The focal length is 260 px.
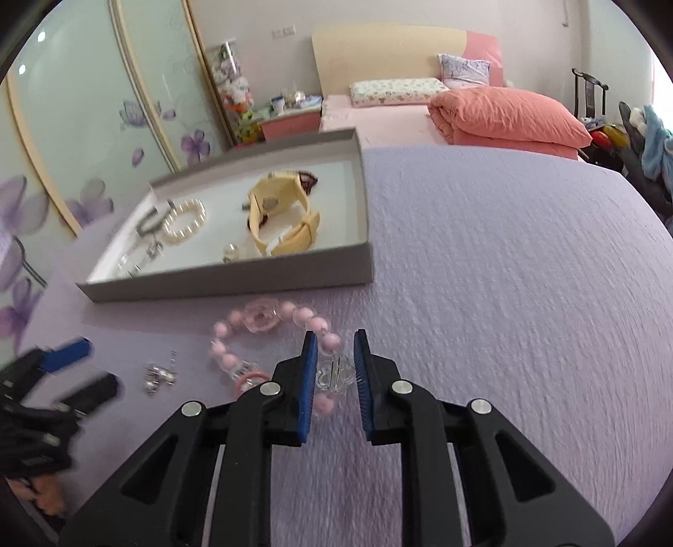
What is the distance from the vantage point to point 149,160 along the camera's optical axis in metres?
1.083

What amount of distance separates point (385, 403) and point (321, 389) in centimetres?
5.7

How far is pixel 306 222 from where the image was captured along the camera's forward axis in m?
0.179

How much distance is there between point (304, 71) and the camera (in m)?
1.536

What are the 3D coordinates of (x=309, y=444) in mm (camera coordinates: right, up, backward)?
(-13, -85, -108)

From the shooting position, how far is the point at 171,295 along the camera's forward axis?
7.11 inches

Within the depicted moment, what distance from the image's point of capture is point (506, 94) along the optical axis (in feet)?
2.332

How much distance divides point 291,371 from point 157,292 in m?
0.163

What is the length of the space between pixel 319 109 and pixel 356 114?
38.3cm

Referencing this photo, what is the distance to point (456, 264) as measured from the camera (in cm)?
16.3

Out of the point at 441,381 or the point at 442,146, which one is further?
the point at 442,146

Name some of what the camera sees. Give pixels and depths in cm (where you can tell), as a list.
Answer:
- grey tray (236,282): 16.3 cm
- pink bead bracelet (261,337)
- yellow watch (278,215): 23.0 cm
- clear flower bead (335,375)

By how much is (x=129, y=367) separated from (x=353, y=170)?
28.3cm

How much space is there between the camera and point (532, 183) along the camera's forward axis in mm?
213

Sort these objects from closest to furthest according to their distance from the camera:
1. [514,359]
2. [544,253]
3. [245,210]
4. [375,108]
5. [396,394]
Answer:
[396,394] < [514,359] < [544,253] < [245,210] < [375,108]

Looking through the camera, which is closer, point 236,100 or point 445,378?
point 445,378

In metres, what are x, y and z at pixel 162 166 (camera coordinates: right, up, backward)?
(-1.036, 0.635, -1.197)

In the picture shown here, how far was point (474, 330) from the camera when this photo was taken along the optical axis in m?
0.131
